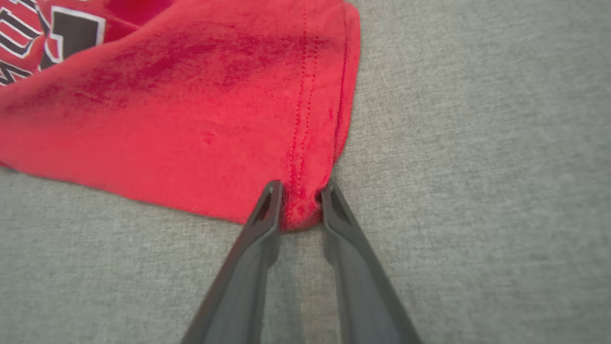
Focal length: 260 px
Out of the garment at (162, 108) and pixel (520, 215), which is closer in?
pixel (520, 215)
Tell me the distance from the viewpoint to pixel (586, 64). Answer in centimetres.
9.3
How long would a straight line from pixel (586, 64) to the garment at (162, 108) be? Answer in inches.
6.7
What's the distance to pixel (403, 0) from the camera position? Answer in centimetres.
12.9
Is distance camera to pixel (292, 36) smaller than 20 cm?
yes
